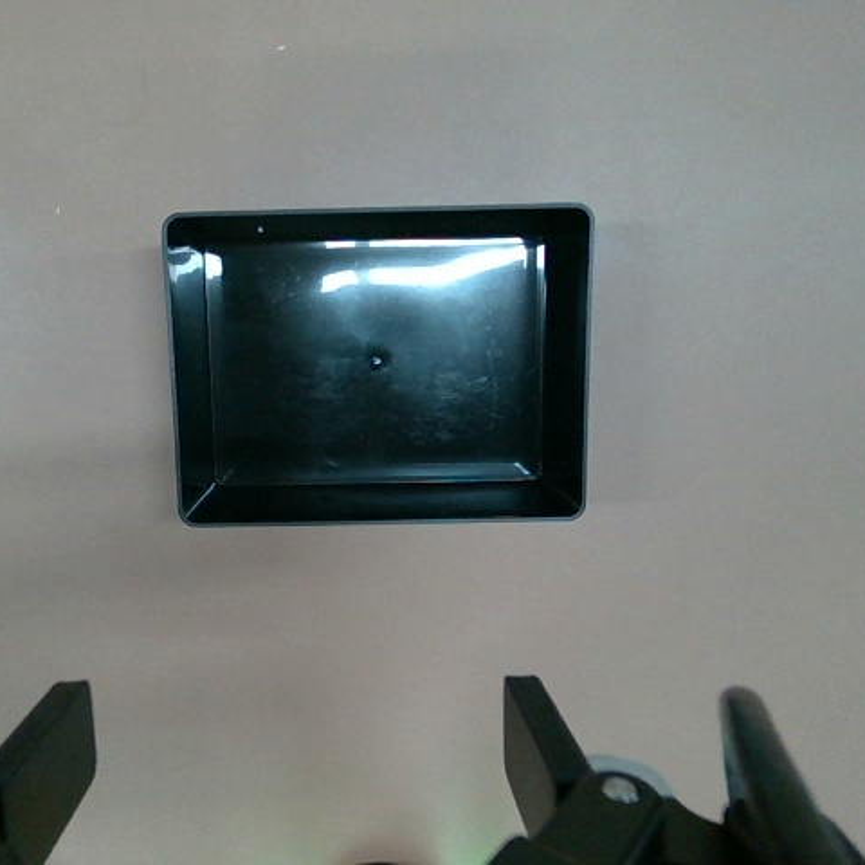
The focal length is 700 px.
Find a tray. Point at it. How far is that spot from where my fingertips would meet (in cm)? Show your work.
Where the fingertips would meet: at (299, 689), depth ≈ 16.4 cm
Tray: at (379, 364), depth ≈ 63.1 cm
Ahead = object depth - fingertip depth = 63.1 - 16.4 = 46.7 cm
Right of the fingertips ≈ 4.2 cm
Down from the fingertips ≈ -12.3 cm
Total distance = √(ahead² + right² + down²) = √(46.7² + 4.2² + (-12.3)²) = 48.5 cm
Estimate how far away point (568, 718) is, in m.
0.678
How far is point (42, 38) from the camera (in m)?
0.596
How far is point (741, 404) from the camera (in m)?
0.626
